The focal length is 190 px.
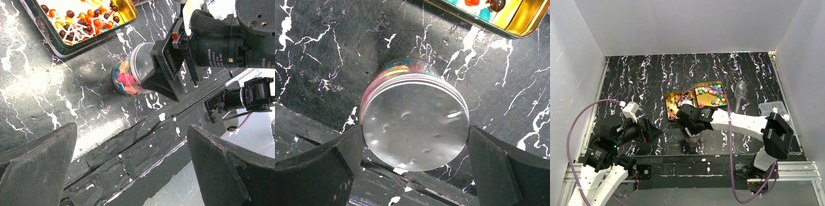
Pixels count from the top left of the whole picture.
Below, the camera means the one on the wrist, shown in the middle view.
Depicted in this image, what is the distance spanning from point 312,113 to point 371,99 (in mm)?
130

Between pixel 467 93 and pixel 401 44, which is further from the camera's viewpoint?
pixel 467 93

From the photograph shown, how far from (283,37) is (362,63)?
8.1 centimetres

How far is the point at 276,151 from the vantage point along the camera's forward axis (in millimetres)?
253

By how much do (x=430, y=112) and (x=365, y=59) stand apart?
0.343 feet

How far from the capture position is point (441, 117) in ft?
0.444

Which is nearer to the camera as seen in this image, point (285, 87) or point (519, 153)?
point (519, 153)

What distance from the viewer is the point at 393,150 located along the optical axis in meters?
0.152

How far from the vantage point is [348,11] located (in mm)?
180

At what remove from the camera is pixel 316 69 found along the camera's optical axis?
20.4 cm

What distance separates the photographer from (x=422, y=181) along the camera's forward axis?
11.01 inches

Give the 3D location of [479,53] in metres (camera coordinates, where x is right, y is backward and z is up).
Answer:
(0.071, -0.195, 0.052)

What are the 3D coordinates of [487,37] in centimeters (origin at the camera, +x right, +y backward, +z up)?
(7.7, -18.8, 6.7)

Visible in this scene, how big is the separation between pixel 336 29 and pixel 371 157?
6.79 inches

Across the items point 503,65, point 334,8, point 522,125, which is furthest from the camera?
point 522,125

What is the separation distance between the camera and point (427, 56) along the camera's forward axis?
0.197 m

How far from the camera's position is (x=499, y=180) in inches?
3.44
